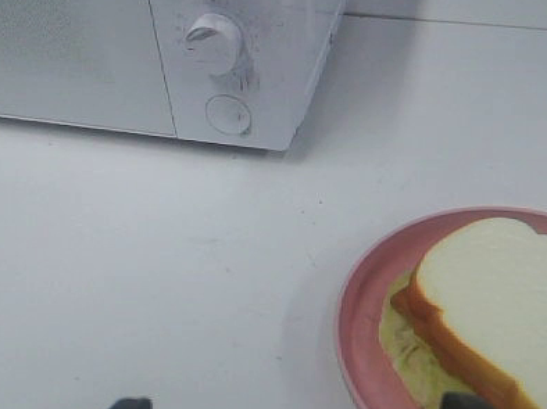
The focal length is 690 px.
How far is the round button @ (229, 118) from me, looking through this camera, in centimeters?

52.7

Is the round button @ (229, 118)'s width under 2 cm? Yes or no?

no

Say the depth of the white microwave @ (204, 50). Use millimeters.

467

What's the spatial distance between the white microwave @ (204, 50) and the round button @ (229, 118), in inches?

2.7

